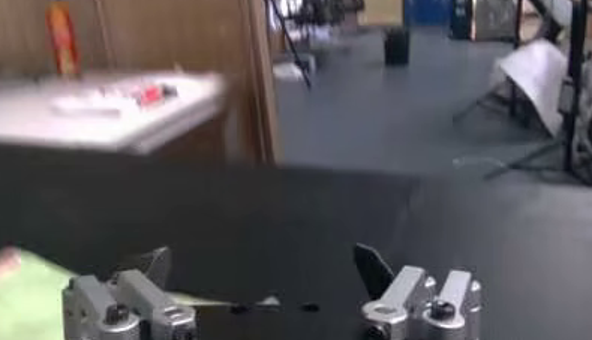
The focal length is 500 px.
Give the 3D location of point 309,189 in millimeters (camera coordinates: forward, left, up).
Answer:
(540, -13, -20)

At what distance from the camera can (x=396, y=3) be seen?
7002mm

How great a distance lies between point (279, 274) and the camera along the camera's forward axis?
0.400m

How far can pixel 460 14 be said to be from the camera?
20.503ft

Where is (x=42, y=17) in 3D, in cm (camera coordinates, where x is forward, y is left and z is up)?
(180.2, 99.3, 59.8)

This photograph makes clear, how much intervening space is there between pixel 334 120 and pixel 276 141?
244.6 centimetres

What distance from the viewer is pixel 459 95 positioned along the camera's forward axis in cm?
384.7

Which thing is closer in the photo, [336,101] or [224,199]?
[224,199]

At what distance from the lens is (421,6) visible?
6989mm

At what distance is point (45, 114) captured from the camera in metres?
0.966

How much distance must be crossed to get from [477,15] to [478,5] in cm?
12.0

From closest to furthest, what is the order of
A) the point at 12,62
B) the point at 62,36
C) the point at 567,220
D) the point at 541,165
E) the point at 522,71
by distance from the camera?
the point at 567,220
the point at 62,36
the point at 12,62
the point at 541,165
the point at 522,71

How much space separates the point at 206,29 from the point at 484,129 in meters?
2.150

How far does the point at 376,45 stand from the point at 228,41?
5.032 m

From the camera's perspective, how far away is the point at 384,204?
0.497 meters

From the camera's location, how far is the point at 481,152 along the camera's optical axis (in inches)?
109.54

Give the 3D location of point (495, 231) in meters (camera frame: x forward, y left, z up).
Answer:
(0.443, -0.167, -0.051)

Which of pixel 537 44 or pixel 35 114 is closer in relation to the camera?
pixel 35 114

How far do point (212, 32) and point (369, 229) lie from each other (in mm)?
1162

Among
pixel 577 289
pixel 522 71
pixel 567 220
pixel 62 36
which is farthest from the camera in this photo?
pixel 522 71

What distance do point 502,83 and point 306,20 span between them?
10.687 ft

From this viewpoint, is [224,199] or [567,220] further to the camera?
[224,199]

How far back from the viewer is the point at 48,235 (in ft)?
1.567
